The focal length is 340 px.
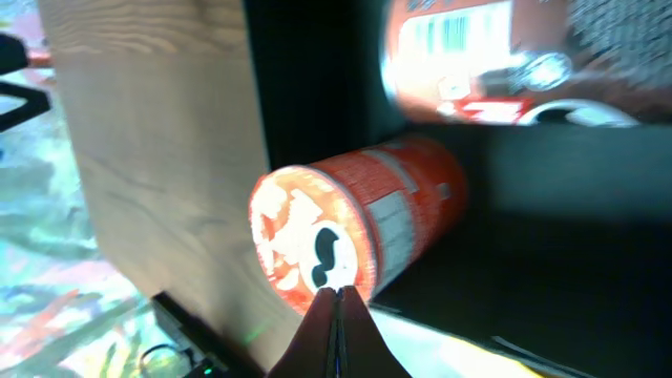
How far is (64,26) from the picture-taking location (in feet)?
1.871

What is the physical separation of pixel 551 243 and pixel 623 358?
71 millimetres

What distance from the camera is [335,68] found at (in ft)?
0.710

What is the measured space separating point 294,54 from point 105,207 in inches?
26.26

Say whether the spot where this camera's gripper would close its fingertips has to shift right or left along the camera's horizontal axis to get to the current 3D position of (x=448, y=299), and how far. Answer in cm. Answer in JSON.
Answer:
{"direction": "right", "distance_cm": 5.3}

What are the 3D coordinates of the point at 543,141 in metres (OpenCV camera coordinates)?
(0.103, -0.023, 0.166)

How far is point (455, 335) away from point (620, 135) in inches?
4.41

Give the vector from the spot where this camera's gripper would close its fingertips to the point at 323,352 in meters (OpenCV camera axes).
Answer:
(-0.001, -0.006, -0.035)

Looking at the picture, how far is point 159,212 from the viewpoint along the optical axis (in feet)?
1.666

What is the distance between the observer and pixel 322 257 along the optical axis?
0.144m

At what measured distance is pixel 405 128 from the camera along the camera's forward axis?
0.694 ft

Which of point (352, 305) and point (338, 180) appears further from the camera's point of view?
point (338, 180)

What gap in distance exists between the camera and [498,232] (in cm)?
19.1

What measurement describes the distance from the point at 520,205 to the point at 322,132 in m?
0.120

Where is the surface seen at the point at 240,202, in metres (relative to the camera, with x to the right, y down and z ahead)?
(-0.096, 0.016, 0.356)

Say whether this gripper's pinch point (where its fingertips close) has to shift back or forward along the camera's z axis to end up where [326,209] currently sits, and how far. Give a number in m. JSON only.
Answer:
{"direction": "forward", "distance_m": 0.042}

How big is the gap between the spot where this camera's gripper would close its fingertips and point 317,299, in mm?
15

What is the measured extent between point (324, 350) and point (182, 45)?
37.5cm

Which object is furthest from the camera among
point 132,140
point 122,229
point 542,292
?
point 122,229

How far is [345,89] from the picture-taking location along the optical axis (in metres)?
0.226

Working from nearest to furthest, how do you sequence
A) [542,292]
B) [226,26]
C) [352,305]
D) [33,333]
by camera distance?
[352,305]
[542,292]
[226,26]
[33,333]

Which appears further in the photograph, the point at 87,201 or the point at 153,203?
the point at 87,201

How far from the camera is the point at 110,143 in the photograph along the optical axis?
1.854ft

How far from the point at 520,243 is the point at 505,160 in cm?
4.7

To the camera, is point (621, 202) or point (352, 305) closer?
point (352, 305)

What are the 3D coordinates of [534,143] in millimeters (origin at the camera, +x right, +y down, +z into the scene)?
(101, -22, 169)

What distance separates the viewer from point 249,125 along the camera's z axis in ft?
1.031
